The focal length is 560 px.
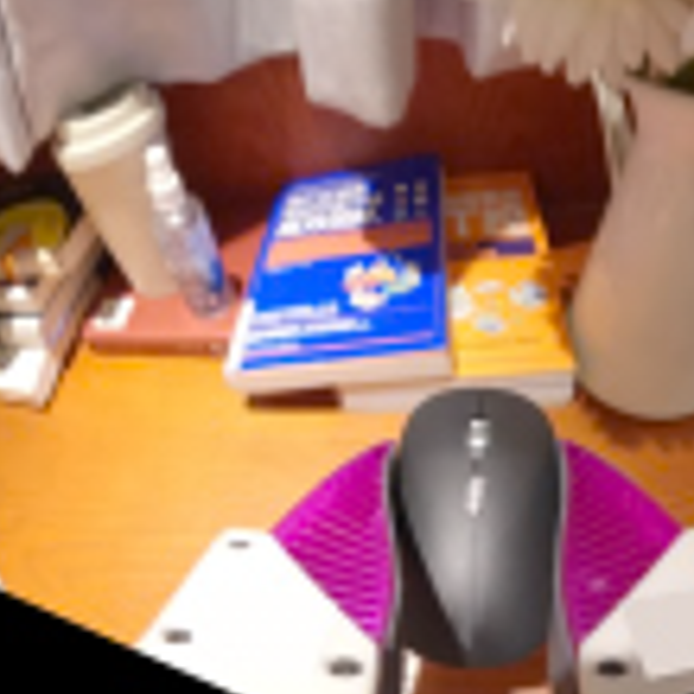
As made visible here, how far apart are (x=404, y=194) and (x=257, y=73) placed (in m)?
0.157

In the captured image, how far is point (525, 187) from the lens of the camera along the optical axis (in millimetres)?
433

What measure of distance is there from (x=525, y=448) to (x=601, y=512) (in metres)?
0.026

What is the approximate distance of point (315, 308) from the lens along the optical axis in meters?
0.369

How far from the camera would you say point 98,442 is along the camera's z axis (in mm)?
393

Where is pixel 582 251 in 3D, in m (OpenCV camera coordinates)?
(0.192, -0.075, 0.423)

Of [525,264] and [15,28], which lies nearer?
[15,28]

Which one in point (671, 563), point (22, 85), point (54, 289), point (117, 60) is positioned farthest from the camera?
point (54, 289)

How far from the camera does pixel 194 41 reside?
33.6 cm

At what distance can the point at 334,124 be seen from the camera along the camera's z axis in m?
0.439

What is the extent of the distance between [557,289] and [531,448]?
0.839 feet

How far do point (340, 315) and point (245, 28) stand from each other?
218 mm

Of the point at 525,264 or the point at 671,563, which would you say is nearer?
the point at 671,563

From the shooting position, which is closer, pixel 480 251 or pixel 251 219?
pixel 480 251

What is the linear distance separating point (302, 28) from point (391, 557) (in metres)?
0.258

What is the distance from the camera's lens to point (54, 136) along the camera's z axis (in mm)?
333

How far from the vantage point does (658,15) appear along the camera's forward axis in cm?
14.6

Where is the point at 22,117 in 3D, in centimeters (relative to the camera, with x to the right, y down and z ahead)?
(-22.1, -13.0, 29.3)

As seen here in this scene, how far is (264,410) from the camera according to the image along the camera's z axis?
0.389 metres

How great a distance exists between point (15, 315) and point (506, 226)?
419mm

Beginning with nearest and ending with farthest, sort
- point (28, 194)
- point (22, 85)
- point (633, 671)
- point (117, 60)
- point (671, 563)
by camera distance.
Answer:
point (633, 671) < point (671, 563) < point (22, 85) < point (117, 60) < point (28, 194)

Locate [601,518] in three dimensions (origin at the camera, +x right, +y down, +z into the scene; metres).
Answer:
(0.052, 0.040, 0.108)

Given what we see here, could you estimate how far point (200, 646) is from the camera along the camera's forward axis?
79 millimetres
